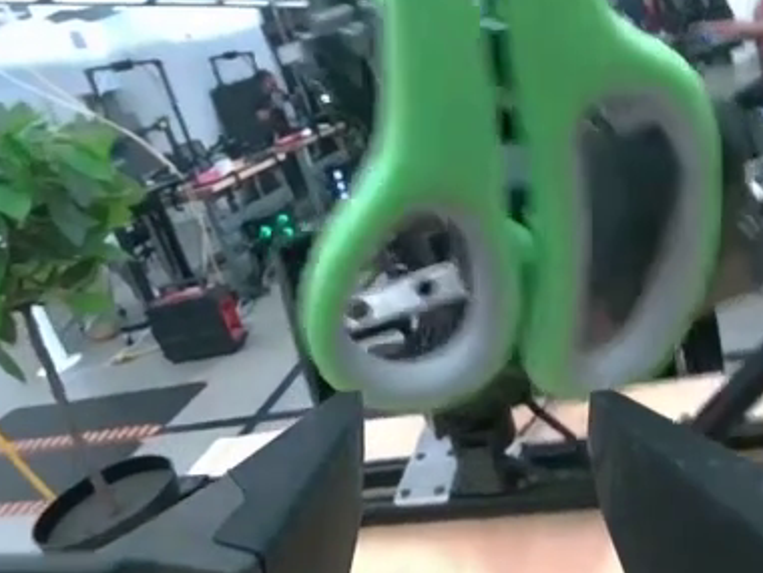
- the green-handled scissors at 583,59 left or right of hand: Right.
- the green-handled scissors at 583,59 up/down from approach axis (gripper frame): 6 cm up.
